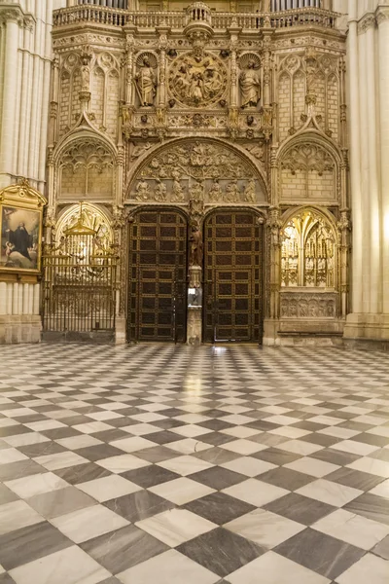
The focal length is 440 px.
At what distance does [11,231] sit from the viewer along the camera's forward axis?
13.9 m

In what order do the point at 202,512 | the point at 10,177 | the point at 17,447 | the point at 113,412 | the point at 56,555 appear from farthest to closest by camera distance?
the point at 10,177 > the point at 113,412 > the point at 17,447 > the point at 202,512 > the point at 56,555

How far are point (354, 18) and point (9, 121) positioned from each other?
40.2ft

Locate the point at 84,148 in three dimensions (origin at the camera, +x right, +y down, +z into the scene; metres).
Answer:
(-4.00, -5.20, 16.05)

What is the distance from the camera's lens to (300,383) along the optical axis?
7.17 m

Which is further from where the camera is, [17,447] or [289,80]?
[289,80]

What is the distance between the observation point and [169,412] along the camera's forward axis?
199 inches

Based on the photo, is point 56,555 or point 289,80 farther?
point 289,80

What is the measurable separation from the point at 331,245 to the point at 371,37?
7.04 metres

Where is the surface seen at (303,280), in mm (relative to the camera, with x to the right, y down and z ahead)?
(3874, -396, 15664)

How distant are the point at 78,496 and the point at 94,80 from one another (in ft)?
52.9

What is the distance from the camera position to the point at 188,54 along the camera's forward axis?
16094 mm

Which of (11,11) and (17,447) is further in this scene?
(11,11)

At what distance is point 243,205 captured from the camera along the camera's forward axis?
15.7 m

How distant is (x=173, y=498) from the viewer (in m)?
2.78

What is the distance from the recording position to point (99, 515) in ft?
8.30

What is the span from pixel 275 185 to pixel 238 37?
562 cm

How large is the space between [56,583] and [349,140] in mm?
16288

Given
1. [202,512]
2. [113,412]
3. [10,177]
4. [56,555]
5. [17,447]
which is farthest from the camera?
[10,177]

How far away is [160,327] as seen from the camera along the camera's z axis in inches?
607

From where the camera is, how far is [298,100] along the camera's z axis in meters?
15.9

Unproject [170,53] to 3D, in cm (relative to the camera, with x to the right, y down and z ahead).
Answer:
(-86, -866, 1605)

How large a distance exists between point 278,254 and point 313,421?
1111 centimetres
